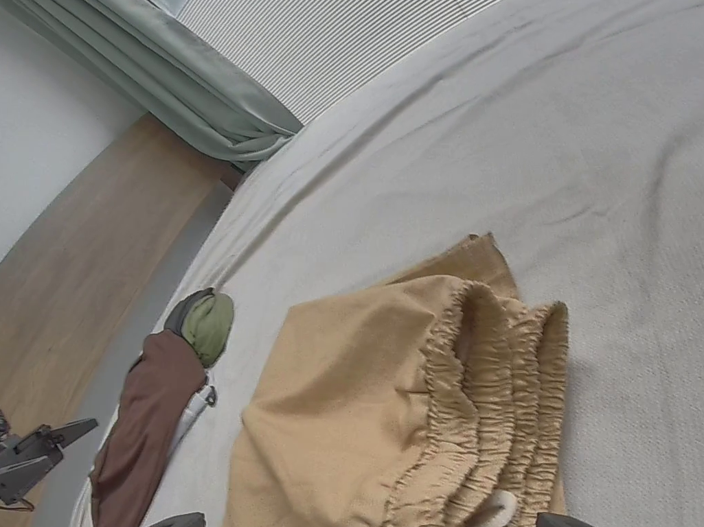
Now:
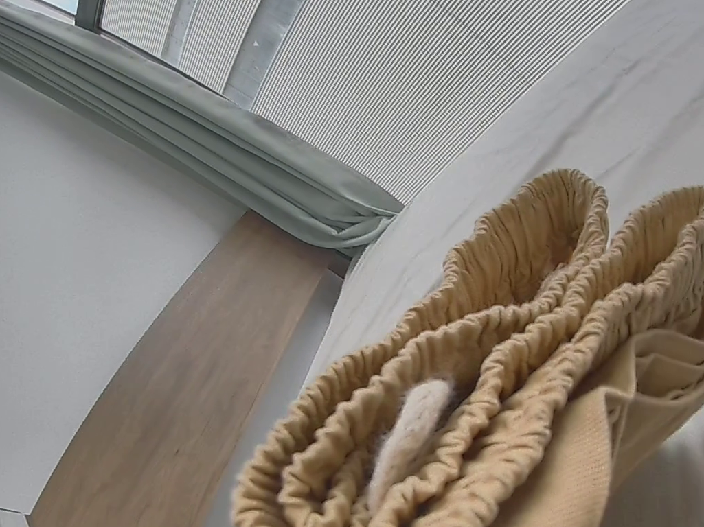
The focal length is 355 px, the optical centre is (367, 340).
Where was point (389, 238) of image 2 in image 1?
[280, 157]
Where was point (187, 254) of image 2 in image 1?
[77, 152]
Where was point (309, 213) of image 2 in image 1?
[208, 123]
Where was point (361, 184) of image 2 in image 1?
[263, 99]
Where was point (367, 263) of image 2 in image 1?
[255, 180]
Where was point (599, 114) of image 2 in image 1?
[473, 63]
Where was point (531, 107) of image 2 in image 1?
[433, 50]
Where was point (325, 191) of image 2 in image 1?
[227, 102]
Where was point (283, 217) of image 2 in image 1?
[181, 124]
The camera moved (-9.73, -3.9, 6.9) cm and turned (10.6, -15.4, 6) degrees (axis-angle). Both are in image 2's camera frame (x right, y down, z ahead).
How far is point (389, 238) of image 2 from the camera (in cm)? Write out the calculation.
Match in image 1: (280, 157)
Lens distortion: too large to triangulate
Depth by eye ≈ 115.9 cm
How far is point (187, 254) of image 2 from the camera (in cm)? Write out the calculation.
Match in image 1: (77, 152)
Lens distortion: too large to triangulate
Depth by eye ≈ 114.3 cm
